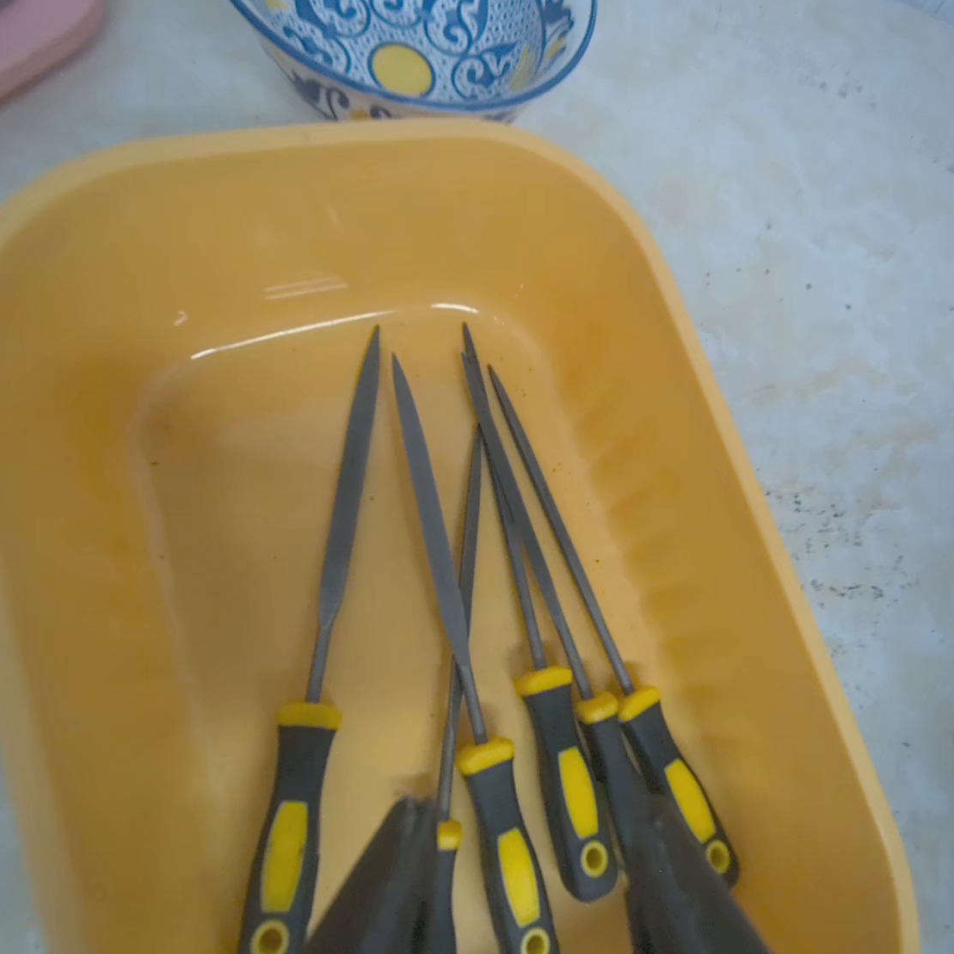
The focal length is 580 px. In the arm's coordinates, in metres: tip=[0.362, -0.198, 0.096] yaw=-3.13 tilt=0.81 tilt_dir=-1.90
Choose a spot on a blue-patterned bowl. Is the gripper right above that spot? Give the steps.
Blue-patterned bowl: at (400, 27)
Going straight down, the gripper lands at: (417, 741)
Gap right in the image ≈ -0.018 m
Gap up in the image ≈ 0.235 m
Image right, in the arm's axes = (cos(yaw), sin(yaw)) = (cos(-3.13), sin(-3.13)) = (-1.000, -0.012)
Image up, in the arm's axes = (-sin(yaw), cos(yaw)) = (0.012, -1.000)
Move = gap right × image right + gap up × image up = -0.018 × (-1.000, -0.012) + 0.235 × (0.012, -1.000) = (0.021, -0.235) m
Target = tip + move = (0.362, -0.198) + (0.021, -0.235) = (0.383, -0.433) m
Distance to move = √(0.021² + (-0.235)²) = 0.236 m
Lined up (within 0.02 m)? 0.236 ≥ 0.02, so no
